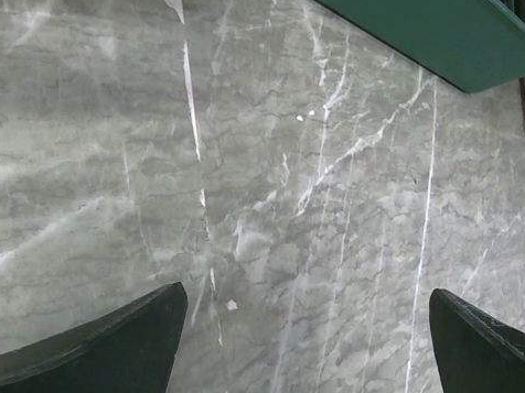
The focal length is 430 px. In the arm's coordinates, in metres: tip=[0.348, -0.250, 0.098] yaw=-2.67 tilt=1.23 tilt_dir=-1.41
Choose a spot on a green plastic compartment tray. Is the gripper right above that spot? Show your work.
Green plastic compartment tray: at (450, 25)
Where the gripper would land: (204, 311)
Offset right in the image ≈ 0.133 m
Offset up in the image ≈ 0.196 m
Image right, in the arm's axes = (cos(yaw), sin(yaw)) = (cos(-2.67), sin(-2.67)) = (-0.891, -0.454)
Image up, in the arm's axes = (-sin(yaw), cos(yaw)) = (0.454, -0.891)
Move = offset right × image right + offset up × image up = 0.133 × (-0.891, -0.454) + 0.196 × (0.454, -0.891) = (-0.030, -0.235) m
Goal = tip + move = (0.348, -0.250) + (-0.030, -0.235) = (0.318, -0.485) m
Length of the move = √((-0.030)² + (-0.235)²) = 0.237 m
Lined up (within 0.02 m)? 0.237 ≥ 0.02, so no
